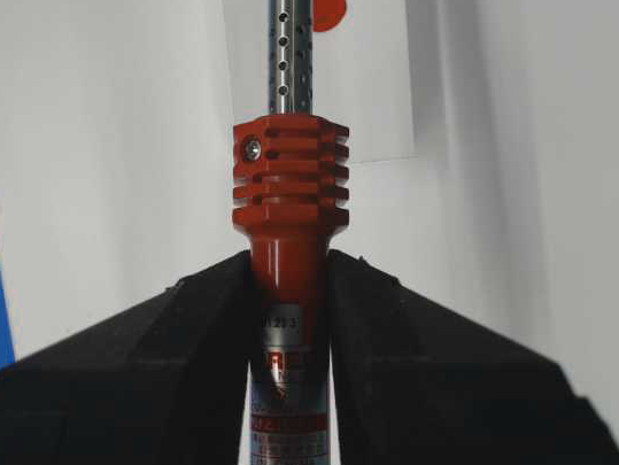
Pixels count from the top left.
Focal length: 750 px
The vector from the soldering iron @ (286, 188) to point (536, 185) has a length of 0.14 metres.
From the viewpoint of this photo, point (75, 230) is 0.26 metres away.
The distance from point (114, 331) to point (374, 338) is 0.03 metres.
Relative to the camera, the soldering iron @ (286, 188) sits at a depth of 0.15 metres.
